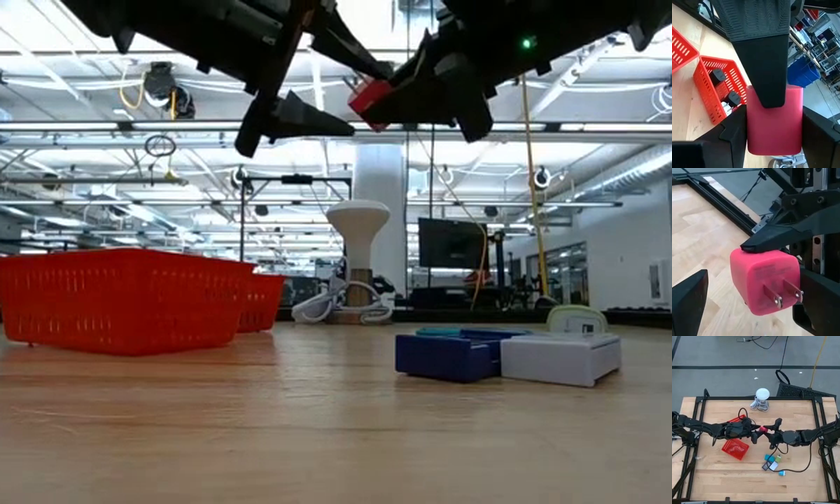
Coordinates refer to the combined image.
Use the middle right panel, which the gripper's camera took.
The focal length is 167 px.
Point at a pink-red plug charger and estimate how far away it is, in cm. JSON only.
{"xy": [764, 278], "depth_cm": 9.6}
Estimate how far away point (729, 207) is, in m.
0.585
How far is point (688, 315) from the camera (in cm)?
7.5
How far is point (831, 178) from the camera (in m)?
0.136
